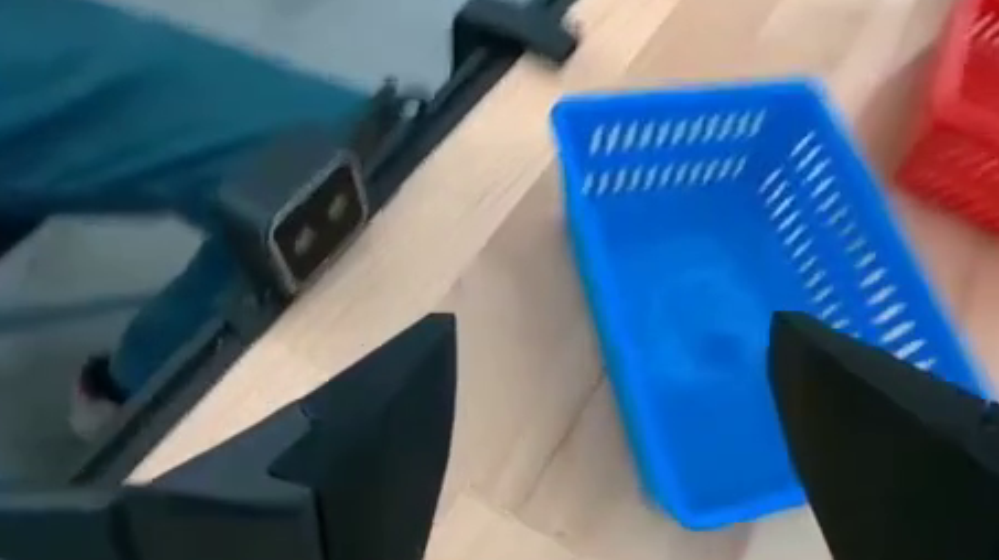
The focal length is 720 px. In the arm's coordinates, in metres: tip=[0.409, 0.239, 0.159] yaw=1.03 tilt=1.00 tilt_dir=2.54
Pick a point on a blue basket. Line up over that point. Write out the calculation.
Blue basket: at (733, 228)
Spot straight below the gripper: (535, 551)
Error right in the image ~ 0.083 m
Error up in the image ~ 0.129 m
Image right, in the arm's axes = (cos(yaw), sin(yaw)) = (cos(1.03), sin(1.03)) = (0.515, 0.857)
Image up, in the arm's axes = (-sin(yaw), cos(yaw)) = (-0.857, 0.515)
Move = error right * image right + error up * image up = 0.083 * (0.515, 0.857) + 0.129 * (-0.857, 0.515) = (-0.068, 0.138) m
New position = tip + move = (0.409, 0.239) + (-0.068, 0.138) = (0.341, 0.377) m
Length of the move = sqrt((-0.068)**2 + 0.138**2) = 0.154 m
Already lined up (within 0.02 m)? 0.154 >= 0.02, so no
